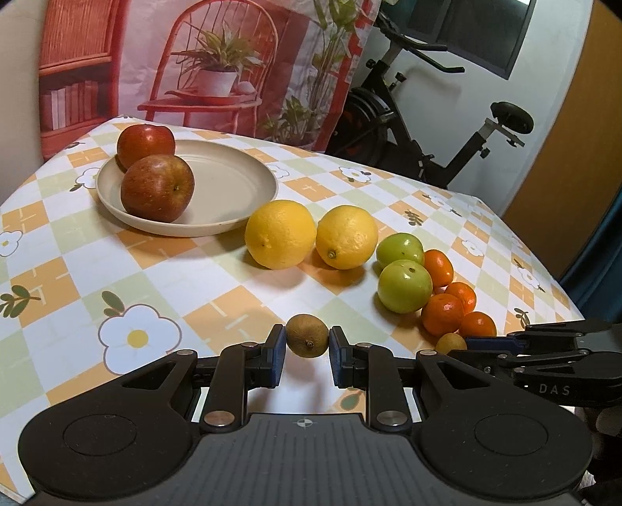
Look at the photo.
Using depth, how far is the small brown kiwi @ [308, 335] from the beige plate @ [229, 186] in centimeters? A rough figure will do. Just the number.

23

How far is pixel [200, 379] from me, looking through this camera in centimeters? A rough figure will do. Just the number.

9

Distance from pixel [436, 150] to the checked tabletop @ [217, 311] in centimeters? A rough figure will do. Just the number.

156

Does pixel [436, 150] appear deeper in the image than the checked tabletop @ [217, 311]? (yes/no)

yes

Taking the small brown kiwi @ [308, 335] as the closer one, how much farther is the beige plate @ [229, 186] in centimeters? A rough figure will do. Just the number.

17

